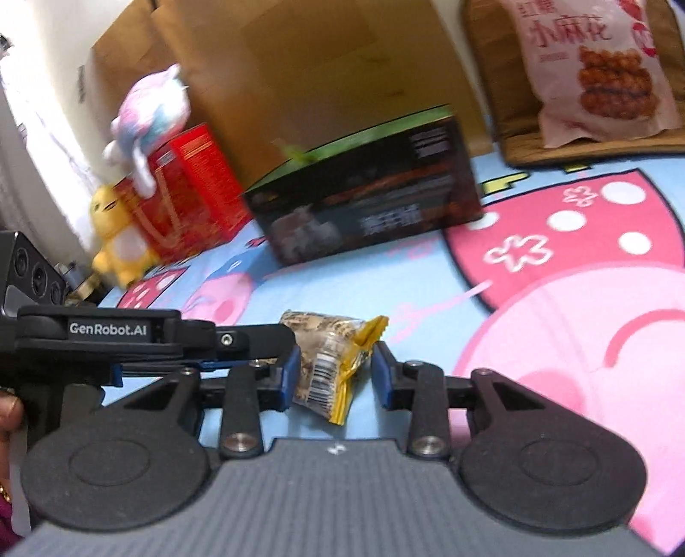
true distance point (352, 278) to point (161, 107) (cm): 41.3
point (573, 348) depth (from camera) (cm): 11.1
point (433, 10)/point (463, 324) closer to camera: point (463, 324)
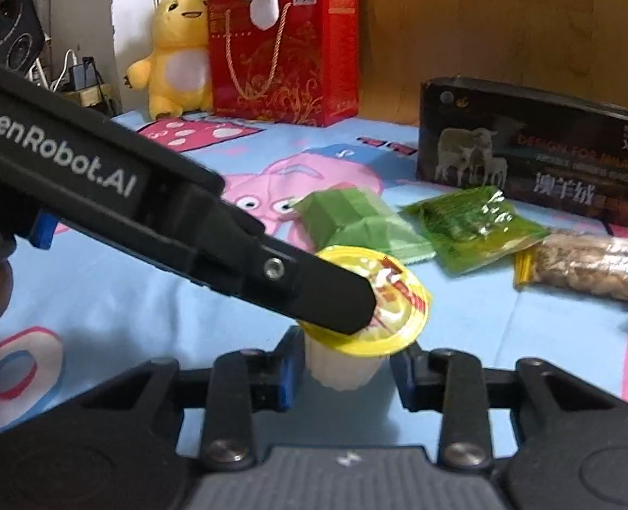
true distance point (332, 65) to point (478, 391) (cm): 49.1
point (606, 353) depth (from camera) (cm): 14.6
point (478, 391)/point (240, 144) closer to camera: point (478, 391)
